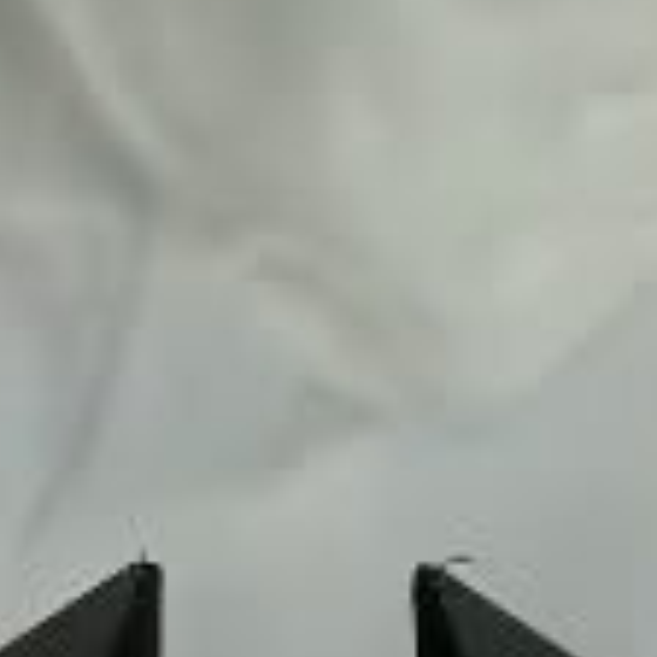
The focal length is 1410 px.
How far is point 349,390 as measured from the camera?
0.25 metres

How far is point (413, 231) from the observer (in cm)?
24.1

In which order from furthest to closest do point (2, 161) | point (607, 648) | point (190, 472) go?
point (607, 648)
point (190, 472)
point (2, 161)

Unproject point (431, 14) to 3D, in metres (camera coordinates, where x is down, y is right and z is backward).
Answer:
(-0.049, 0.016, -0.223)

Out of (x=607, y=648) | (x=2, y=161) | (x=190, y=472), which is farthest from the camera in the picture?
(x=607, y=648)

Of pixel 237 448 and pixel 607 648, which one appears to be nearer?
pixel 237 448

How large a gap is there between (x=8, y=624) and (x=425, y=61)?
116 mm

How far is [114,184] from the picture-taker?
0.681 ft

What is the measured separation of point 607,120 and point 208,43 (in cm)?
8.2

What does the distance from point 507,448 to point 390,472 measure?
2.7 centimetres

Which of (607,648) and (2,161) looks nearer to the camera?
(2,161)

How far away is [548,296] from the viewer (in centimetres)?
26.5

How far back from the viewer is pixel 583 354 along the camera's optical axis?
277 mm

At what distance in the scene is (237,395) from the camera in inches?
9.37

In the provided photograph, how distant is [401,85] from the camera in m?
0.23

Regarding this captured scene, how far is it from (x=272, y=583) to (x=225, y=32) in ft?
0.35

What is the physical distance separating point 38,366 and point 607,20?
0.11m

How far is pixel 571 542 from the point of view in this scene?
301 millimetres

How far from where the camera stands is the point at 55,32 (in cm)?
19.2

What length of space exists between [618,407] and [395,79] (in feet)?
0.32

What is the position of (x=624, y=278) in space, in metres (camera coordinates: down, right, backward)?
(-0.010, 0.057, -0.274)

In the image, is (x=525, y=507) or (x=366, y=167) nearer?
(x=366, y=167)

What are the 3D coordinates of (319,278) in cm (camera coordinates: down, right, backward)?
(-0.8, -0.1, -23.5)
